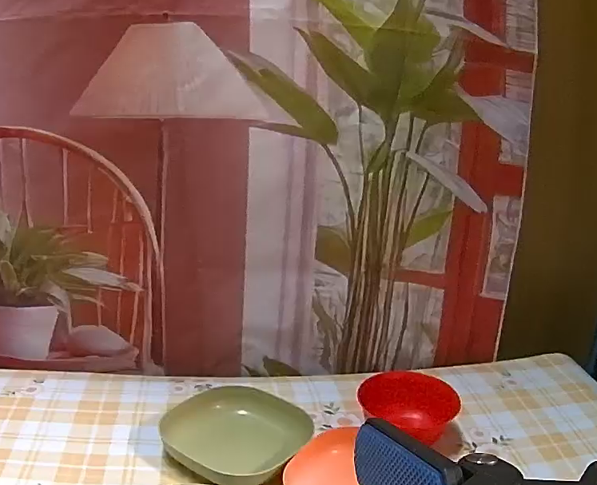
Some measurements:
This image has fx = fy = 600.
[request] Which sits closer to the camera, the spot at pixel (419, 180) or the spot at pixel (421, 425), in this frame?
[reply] The spot at pixel (421, 425).
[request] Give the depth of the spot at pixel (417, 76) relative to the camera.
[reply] It's roughly 753 millimetres from the lens.
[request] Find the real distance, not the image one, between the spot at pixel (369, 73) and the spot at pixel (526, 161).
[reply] roughly 259 millimetres
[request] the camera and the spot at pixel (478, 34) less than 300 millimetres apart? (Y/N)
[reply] N
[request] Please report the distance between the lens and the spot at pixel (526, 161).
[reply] The depth is 804 millimetres.
